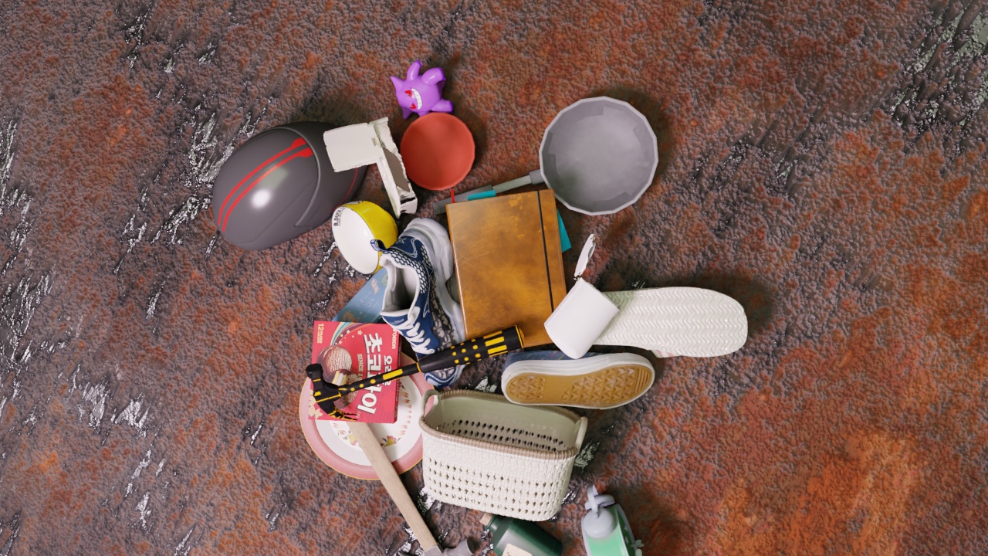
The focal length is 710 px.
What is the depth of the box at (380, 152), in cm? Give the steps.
Edges: (364, 123), (398, 218)
Actual size parallel to the image plane ≈ 15.3 cm
Size in pixels = sqrt((398 - 364)^2 + (218 - 123)^2) = 101 px
Distance = focal length * actual size / size in pixels = 710 * 15.3 / 101 = 107.6 cm
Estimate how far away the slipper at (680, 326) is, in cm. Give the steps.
Edges: (597, 338), (747, 338)
Actual size parallel to the image plane ≈ 22.7 cm
Size in pixels = 747 - 597 = 150 px
Distance = focal length * actual size / size in pixels = 710 * 22.7 / 150 = 107.4 cm
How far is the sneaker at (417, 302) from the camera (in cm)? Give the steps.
Edges: (412, 219), (437, 387)
Actual size parallel to the image plane ≈ 25.6 cm
Size in pixels = sqrt((437 - 412)^2 + (387 - 219)^2) = 170 px
Distance = focal length * actual size / size in pixels = 710 * 25.6 / 170 = 106.9 cm
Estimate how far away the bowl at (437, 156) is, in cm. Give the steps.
Edges: (437, 112), (437, 190)
Actual size parallel to the image plane ≈ 12.5 cm
Size in pixels = 190 - 112 = 78 px
Distance = focal length * actual size / size in pixels = 710 * 12.5 / 78 = 113.8 cm
